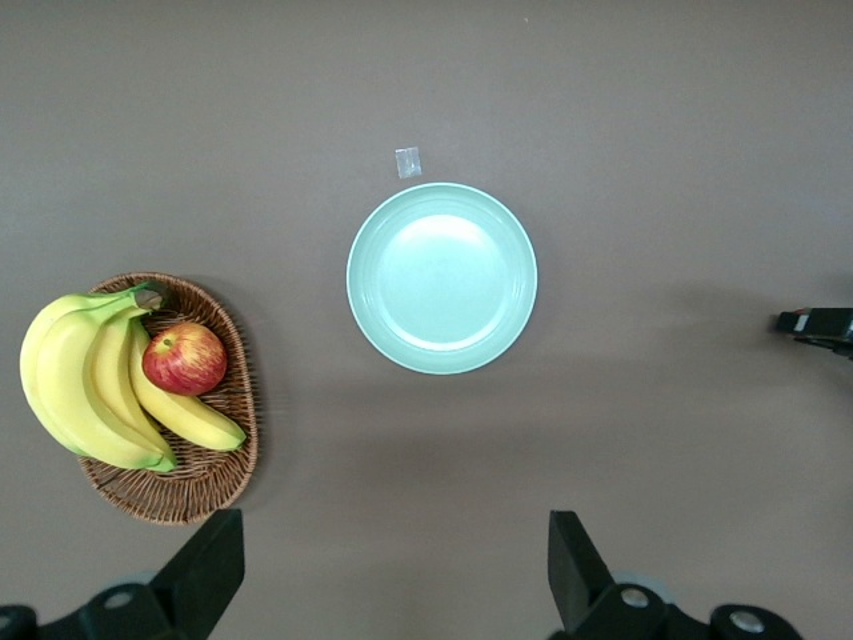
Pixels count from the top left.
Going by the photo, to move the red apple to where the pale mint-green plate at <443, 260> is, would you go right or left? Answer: Right.
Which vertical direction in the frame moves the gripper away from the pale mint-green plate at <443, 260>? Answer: Down.
